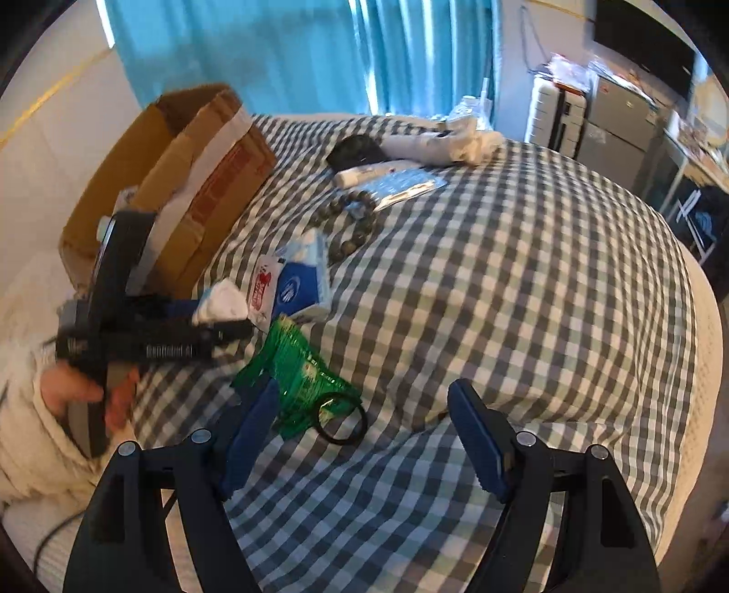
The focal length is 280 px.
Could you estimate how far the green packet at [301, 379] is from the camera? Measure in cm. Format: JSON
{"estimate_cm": 18.9}
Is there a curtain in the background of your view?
Yes, there is.
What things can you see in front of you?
I can see a checked cloth, an open box, a shiny green packet, a black ring, a beaded loop, a small blue and white box, and a hand holding a black device.
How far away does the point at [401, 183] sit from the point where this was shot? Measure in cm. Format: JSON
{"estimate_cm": 25.8}
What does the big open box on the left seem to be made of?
Brown cardboard
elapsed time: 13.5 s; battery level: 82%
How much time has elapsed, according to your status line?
The elapsed time is 13.5 s.
